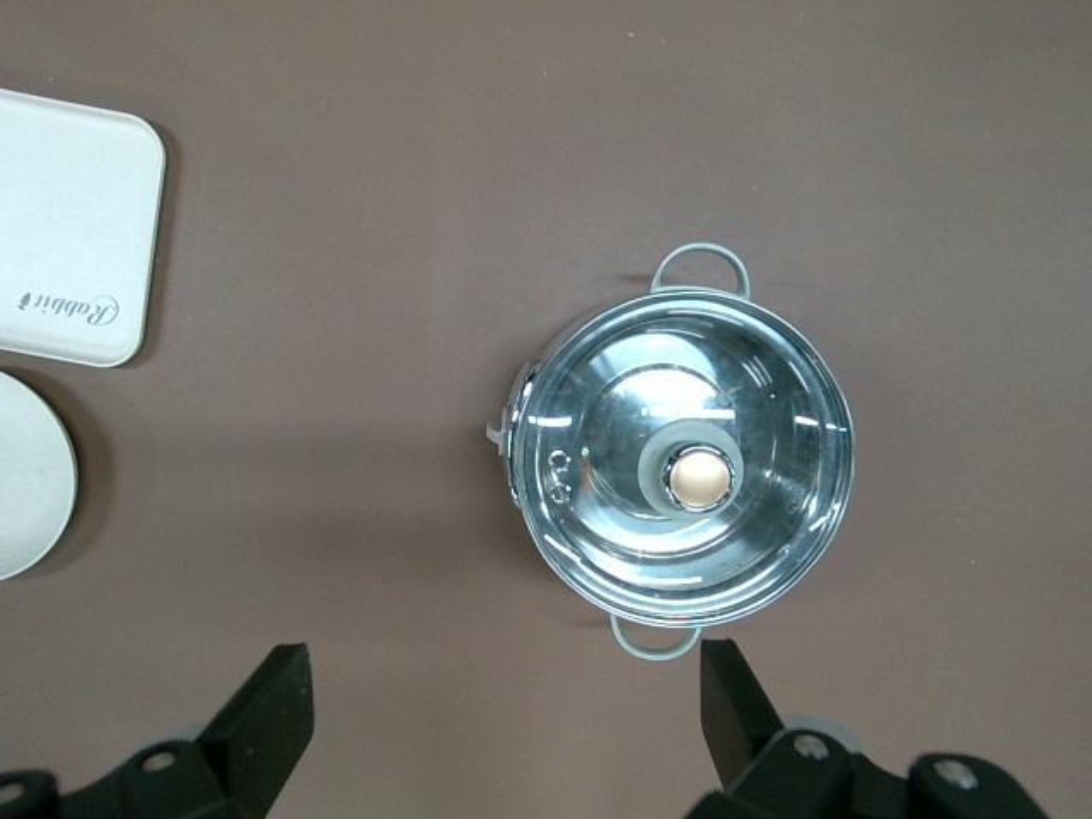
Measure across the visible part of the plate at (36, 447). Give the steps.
Physical size: about 14.6 cm
Edges: (38, 396), (38, 560)
Apparent size = 560 - 396 = 164 px
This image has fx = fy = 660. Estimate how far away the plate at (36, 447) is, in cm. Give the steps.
Distance from the camera = focal length * physical size / apparent size = 660 * 14.6 / 164 = 58.8 cm
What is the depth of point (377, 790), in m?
0.622
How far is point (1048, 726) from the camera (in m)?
0.612
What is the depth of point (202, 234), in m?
0.580
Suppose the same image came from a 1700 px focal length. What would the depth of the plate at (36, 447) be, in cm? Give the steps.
Distance from the camera = focal length * physical size / apparent size = 1700 * 14.6 / 164 = 151.3 cm
